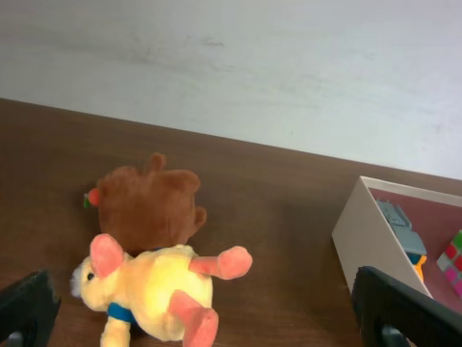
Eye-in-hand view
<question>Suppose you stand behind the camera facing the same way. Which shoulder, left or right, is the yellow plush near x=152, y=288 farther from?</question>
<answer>right</answer>
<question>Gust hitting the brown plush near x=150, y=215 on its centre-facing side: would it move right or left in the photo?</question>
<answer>left</answer>
